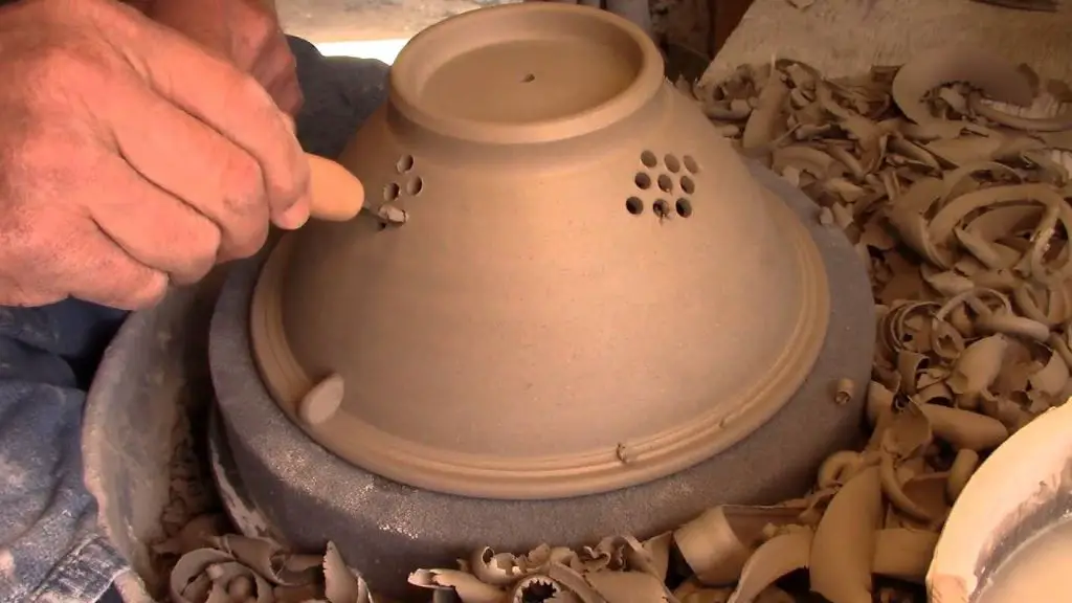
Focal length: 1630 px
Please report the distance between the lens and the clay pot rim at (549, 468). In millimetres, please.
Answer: The distance between the lens and the clay pot rim at (549, 468) is 636 mm.
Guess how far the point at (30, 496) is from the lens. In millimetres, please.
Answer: The picture puts the point at (30, 496) at a depth of 654 mm.
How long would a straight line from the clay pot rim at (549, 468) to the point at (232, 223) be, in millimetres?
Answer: A string stretched from the clay pot rim at (549, 468) to the point at (232, 223) would measure 156 mm.
